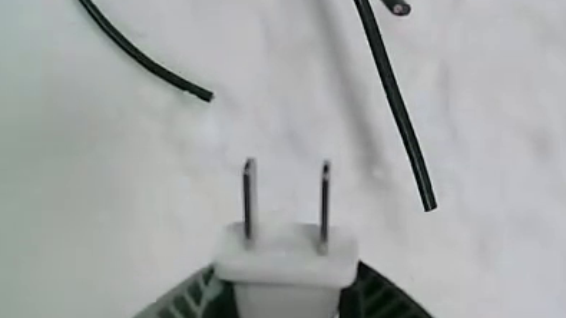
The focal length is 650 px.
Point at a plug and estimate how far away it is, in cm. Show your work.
Position in the image: (283, 255)
Edges: (215, 270), (337, 309)
Apparent span = √((337 − 215)² + (309 − 270)²) = 128 px
Real span ≈ 2.4 cm
Depth = focal length × real span / apparent span = 650 × 2.4 / 128 = 12.2 cm
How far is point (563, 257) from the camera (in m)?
0.238
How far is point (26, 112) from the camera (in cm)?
25.2
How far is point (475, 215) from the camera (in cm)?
24.2
